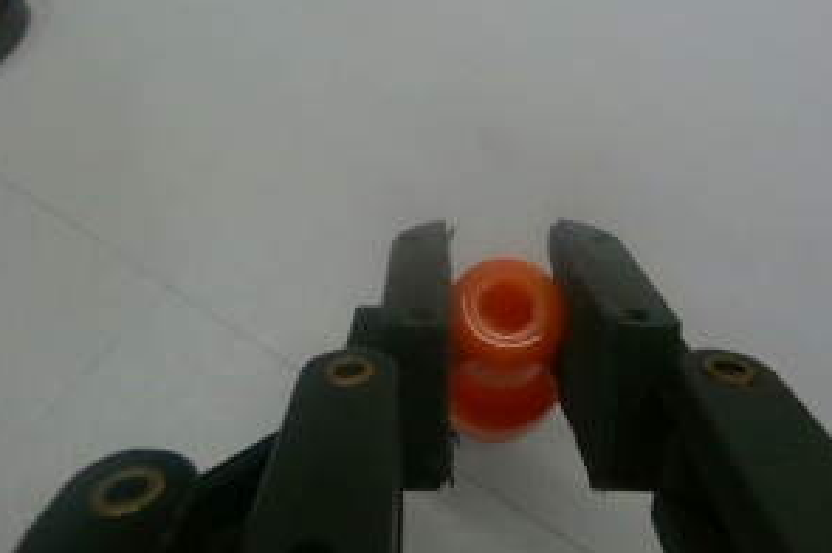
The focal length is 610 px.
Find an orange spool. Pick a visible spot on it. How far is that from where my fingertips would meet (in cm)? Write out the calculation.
Where the fingertips would meet: pixel (495, 286), depth ~ 11.2 cm
Orange spool: pixel (509, 303), depth ~ 9.4 cm
Ahead = object depth - fingertip depth = 9.4 - 11.2 = -1.8 cm
Right of the fingertips ~ 0.1 cm
Down from the fingertips ~ 0.1 cm
Total distance = sqrt(ahead**2 + right**2 + down**2) = sqrt((-1.8)**2 + 0.1**2 + 0.1**2) = 1.8 cm
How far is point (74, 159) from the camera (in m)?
0.184
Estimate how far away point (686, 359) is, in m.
0.073
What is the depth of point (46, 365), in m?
0.147
